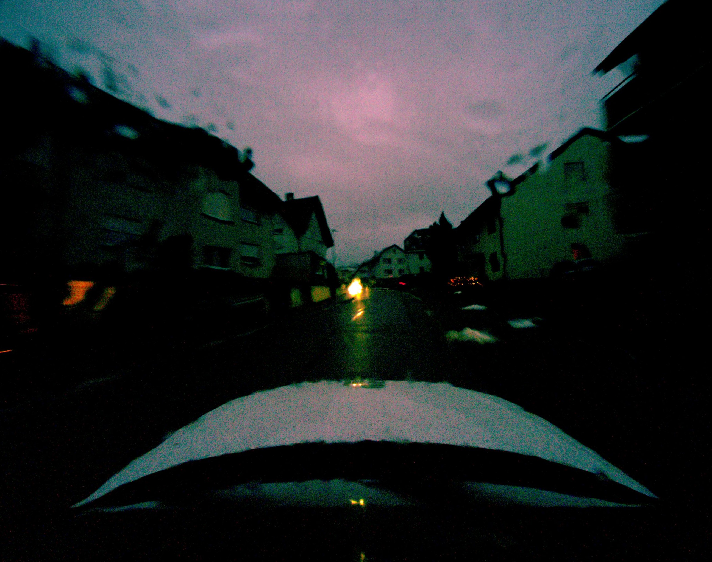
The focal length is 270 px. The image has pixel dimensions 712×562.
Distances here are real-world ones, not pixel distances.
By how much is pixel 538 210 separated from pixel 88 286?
24244mm

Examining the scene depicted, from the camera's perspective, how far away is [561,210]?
1789 cm

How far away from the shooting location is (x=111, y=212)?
35.7 feet

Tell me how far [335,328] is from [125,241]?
33.2ft

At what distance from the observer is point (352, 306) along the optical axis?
17.5 meters

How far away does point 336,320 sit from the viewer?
36.6ft

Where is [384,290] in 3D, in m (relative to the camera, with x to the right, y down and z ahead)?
(4.71, 2.23, 53.99)

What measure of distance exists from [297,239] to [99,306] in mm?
21380

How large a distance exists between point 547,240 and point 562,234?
3.39 feet

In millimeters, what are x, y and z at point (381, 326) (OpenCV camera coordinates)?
(714, 1619, 9175)

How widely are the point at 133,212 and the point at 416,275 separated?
35765 millimetres

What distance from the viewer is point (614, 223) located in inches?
300

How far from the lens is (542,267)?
17749mm

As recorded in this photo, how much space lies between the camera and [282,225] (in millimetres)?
29963

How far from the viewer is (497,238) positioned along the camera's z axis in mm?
19175

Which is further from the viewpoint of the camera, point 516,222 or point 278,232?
point 278,232

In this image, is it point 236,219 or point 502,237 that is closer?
point 236,219

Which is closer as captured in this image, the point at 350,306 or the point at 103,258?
the point at 103,258

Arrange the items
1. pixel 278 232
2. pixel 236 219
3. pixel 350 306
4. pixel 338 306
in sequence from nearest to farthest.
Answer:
pixel 236 219 < pixel 350 306 < pixel 338 306 < pixel 278 232

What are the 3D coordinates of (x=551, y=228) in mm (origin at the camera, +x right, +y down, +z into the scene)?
(12777, -3363, 17868)

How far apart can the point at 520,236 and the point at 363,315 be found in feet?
42.2

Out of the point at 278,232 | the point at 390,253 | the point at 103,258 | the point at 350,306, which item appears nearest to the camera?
the point at 103,258

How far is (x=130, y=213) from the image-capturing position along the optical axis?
1152 cm
